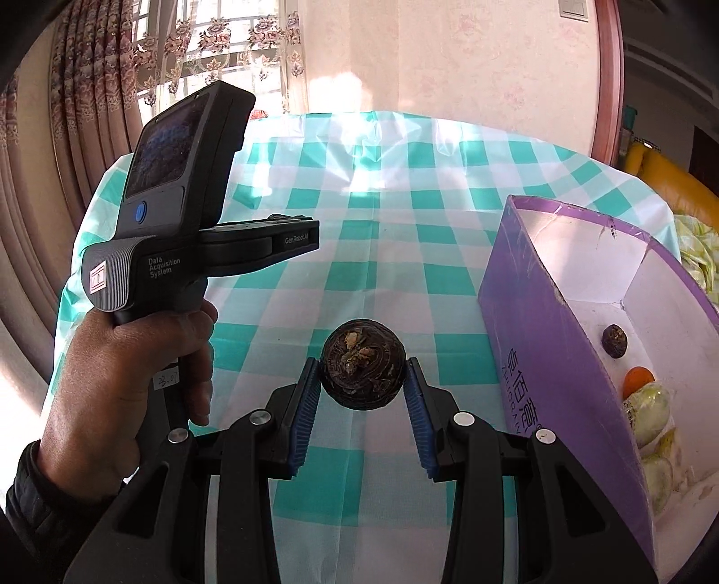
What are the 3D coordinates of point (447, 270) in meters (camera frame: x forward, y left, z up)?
(0.327, -0.105, 0.034)

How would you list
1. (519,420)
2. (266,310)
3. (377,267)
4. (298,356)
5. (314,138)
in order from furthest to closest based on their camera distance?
(314,138), (377,267), (266,310), (298,356), (519,420)

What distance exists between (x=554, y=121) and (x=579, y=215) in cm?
59.1

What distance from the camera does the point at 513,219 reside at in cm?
18.8

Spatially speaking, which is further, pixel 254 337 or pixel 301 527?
pixel 254 337

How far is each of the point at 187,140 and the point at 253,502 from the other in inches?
5.41

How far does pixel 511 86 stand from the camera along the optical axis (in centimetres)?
55.8

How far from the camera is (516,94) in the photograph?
56.2cm

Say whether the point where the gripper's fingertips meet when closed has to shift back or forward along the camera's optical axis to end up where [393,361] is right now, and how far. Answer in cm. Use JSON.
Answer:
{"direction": "back", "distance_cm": 2.0}

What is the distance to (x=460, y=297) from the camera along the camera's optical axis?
28.9 centimetres

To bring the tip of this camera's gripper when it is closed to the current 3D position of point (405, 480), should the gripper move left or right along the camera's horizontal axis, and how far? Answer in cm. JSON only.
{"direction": "right", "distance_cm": 2.8}

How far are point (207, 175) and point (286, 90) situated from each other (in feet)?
4.55

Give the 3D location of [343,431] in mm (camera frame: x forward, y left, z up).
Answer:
(181, 13, -95)

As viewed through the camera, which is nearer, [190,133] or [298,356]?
[190,133]

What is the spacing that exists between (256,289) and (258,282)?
0.01 metres

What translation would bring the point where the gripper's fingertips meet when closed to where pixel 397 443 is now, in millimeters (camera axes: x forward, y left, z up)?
(45, -24, -65)

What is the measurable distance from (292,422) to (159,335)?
6.6 centimetres

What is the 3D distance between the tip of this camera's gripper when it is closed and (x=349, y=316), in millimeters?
140

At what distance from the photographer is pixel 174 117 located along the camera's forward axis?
0.10 m

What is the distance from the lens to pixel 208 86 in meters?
0.10

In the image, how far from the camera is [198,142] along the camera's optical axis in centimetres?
9.1

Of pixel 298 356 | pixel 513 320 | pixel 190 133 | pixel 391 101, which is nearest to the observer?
pixel 190 133

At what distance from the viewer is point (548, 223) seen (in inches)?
9.12

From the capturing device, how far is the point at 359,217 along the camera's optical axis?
17.34 inches

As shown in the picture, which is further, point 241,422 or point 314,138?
point 314,138

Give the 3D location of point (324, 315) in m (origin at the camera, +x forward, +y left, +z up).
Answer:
(0.271, 0.036, -0.016)

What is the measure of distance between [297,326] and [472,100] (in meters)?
0.92
